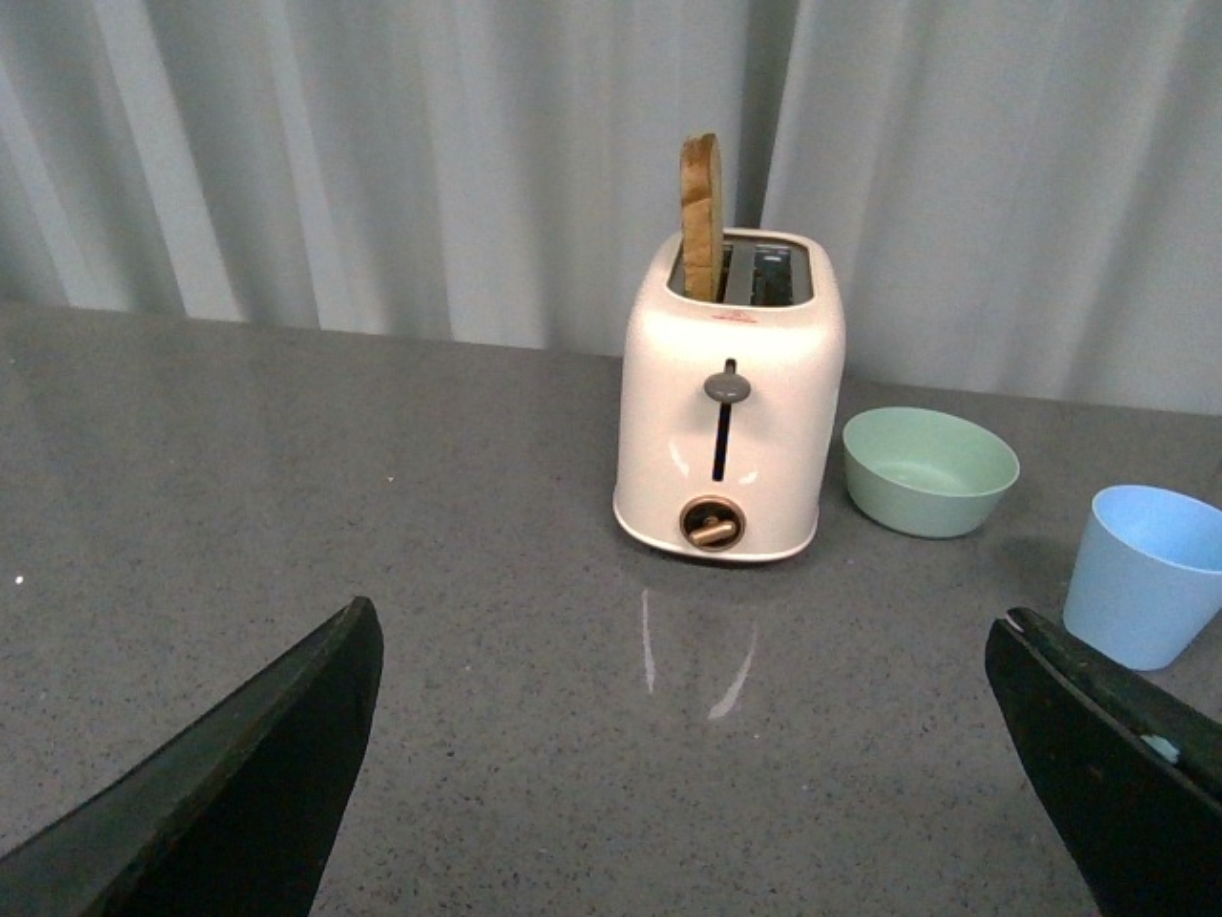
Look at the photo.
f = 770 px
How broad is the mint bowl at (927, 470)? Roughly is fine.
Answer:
12 cm.
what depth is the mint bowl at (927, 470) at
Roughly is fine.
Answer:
59 cm.
